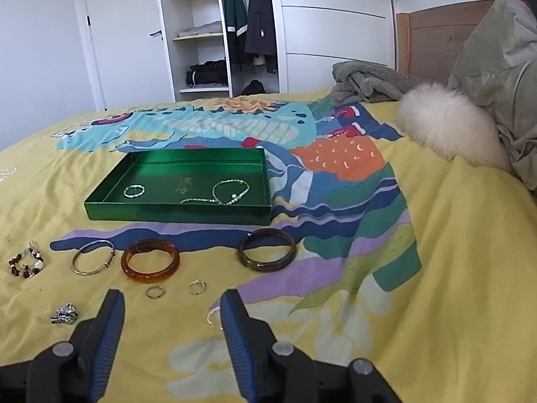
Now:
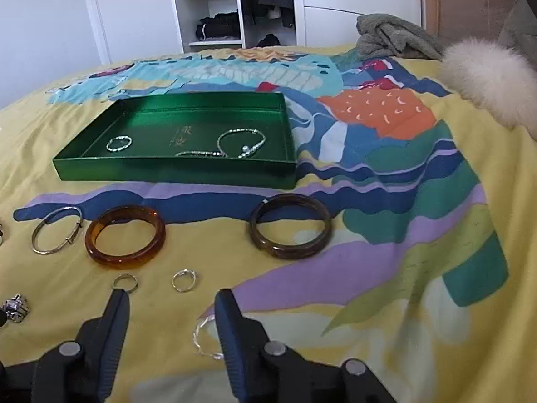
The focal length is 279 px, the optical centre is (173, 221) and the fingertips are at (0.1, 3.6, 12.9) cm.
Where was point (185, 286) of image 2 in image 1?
[197, 290]
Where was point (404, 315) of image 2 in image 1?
[345, 300]
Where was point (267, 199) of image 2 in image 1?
[250, 233]
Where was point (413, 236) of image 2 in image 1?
[354, 250]
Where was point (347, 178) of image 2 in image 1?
[309, 215]
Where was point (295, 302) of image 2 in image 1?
[270, 296]
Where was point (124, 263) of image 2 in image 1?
[152, 278]
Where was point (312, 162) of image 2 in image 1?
[283, 205]
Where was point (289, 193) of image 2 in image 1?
[266, 228]
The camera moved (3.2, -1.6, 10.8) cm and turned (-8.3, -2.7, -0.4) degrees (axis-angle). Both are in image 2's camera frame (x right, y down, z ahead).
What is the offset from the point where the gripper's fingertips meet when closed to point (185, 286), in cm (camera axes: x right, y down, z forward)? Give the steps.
Same point in image 1: (197, 290)
Lens distortion: small
Corrected for the turn = (197, 290) rotated by (8.3, 2.7, 0.4) degrees = (209, 249)
Shift in y = 249 - 286 = -37 px
Pixels from centre = 249 - 221 = 28 px
Depth = (focal length * move down - pixels from centre * move ahead) / shift = (279 * (-1.6) - 28 * 10.8) / (-37) = (-446.4 - 302.4) / (-37) = -748.8 / (-37) = 20.2 cm
Right of the camera = (x - centre x) * depth / focal length = (185 - 173) * 20.2 / 279 = 0.9 cm
Down from the camera = (y - centre y) * depth / focal length = (286 - 221) * 20.2 / 279 = 4.7 cm
Offset = (right, down, depth) - fingertips = (0.9, 4.7, 20.2) - (0.1, 3.6, 12.9) = (0.8, 1.1, 7.3) cm
Between the fingers? no
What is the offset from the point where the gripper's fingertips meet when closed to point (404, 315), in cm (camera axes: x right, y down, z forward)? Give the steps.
Same point in image 1: (345, 300)
Lens distortion: too large to triangulate
Depth: about 12.9 cm
Right of the camera: about 15.3 cm
Down from the camera: about 6.2 cm
Offset = (right, down, depth) - fingertips = (15.3, 6.2, 12.9) - (0.1, 3.6, 12.9) = (15.2, 2.6, 0.0) cm
Between the fingers? no
